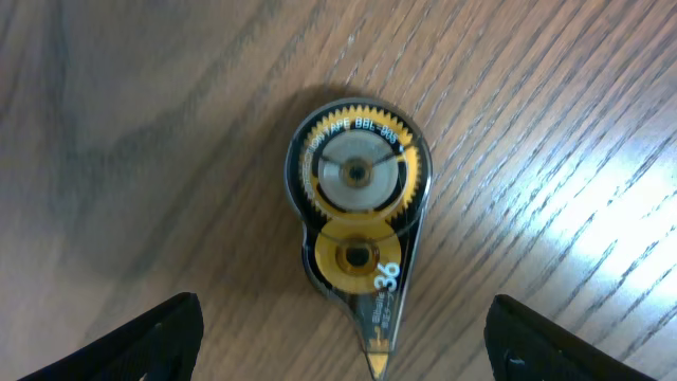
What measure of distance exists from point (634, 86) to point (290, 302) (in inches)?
5.46

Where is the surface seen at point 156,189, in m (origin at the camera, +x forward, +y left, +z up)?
(0.133, 0.072, 0.000)

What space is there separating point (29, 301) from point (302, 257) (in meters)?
0.131

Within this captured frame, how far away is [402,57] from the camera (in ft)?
0.372

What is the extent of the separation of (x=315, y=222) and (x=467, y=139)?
2.29 inches

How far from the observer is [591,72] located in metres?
0.108

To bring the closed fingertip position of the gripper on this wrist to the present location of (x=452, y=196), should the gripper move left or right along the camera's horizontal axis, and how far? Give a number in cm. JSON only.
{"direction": "right", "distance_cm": 4.0}

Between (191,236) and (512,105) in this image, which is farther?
(191,236)

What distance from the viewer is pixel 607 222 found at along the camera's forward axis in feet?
0.379

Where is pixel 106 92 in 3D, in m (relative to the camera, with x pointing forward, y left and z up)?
(0.128, 0.088, 0.037)

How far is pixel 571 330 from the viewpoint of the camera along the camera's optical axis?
0.407 ft

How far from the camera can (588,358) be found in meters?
0.061

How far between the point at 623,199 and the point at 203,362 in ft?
0.562

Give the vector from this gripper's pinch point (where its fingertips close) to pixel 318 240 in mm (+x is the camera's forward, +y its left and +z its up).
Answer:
(20, 6, 17)

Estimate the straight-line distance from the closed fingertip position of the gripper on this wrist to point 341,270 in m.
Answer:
0.021

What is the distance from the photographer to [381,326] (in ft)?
0.391

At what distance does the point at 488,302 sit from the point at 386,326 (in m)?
0.039

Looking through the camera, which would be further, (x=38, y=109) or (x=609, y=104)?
(x=38, y=109)

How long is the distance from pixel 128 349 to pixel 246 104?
3.31 inches

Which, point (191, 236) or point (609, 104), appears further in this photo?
point (191, 236)

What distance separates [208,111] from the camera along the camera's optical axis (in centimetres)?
12.4

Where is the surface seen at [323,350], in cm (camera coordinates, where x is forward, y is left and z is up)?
(13.7, 0.7, -6.4)

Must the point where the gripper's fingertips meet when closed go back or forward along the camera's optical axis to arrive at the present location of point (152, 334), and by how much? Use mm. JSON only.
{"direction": "back", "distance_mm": 22}

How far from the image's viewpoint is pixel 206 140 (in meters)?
0.126

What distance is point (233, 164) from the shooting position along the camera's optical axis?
0.417ft
